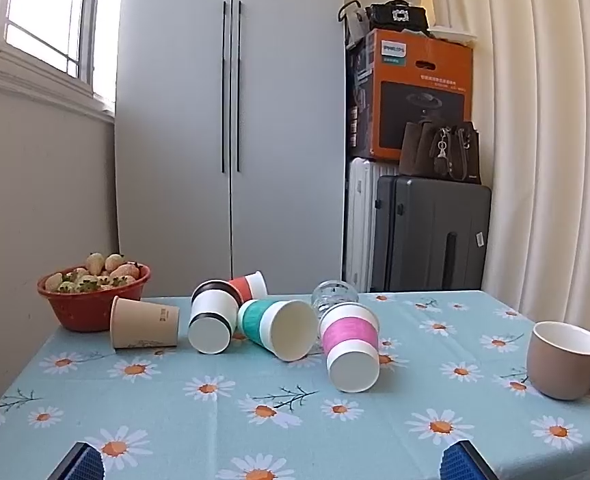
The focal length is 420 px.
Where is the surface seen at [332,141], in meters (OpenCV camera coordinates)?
(0.168, -0.446, 1.862)

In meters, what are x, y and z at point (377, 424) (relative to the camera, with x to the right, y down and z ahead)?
(0.080, 0.172, 0.369)

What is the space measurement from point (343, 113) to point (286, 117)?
0.834 ft

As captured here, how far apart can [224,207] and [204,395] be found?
1.48 metres

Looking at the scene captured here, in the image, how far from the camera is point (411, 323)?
2.118 feet

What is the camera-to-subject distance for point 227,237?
6.128 feet

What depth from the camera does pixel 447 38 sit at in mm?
1547

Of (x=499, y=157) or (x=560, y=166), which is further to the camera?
(x=499, y=157)

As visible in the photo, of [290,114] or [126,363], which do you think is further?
[290,114]

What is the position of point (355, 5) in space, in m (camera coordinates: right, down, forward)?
(0.274, -1.062, 1.675)

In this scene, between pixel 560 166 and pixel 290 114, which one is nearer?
pixel 560 166

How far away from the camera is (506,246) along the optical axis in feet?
4.56

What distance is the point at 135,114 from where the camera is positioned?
1.71 metres

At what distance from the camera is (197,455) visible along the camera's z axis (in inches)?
12.45

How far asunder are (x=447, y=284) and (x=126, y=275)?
46.79 inches

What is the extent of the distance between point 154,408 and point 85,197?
1284 millimetres

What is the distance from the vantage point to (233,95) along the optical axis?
1.76m

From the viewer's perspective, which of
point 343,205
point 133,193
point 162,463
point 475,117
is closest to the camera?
point 162,463

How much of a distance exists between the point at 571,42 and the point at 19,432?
153.7cm

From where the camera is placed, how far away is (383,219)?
1609mm

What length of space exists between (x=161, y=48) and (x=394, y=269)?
4.430ft

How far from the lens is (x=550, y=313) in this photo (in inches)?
46.42

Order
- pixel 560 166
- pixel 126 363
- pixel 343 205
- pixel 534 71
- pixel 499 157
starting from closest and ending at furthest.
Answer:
pixel 126 363, pixel 560 166, pixel 534 71, pixel 499 157, pixel 343 205
